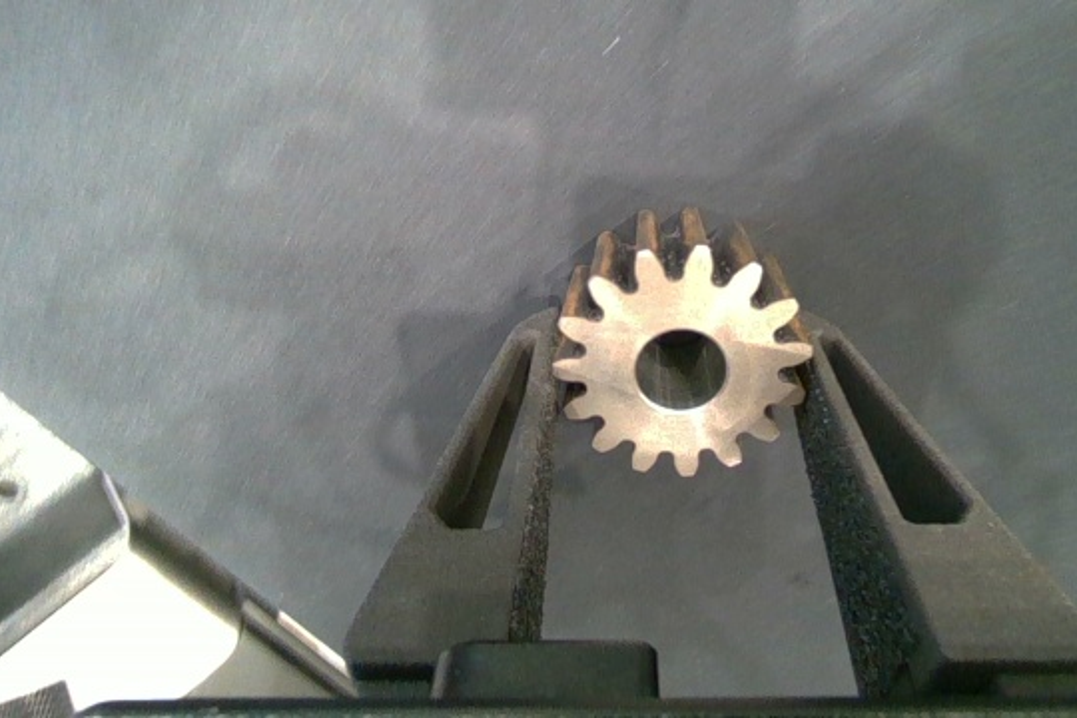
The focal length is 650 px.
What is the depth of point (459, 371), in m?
0.137
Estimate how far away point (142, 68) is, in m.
0.113
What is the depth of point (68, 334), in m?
0.137
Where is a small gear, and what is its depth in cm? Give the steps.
Pixel: (711, 300)
Opposite edges: (558, 326), (807, 358)
Size in the image = √((807 - 558)² + (358 - 326)²) = 251 px
Actual size ≈ 3.9 cm
Depth = focal length × actual size / size in the image = 650 × 3.9 / 251 = 10.1 cm
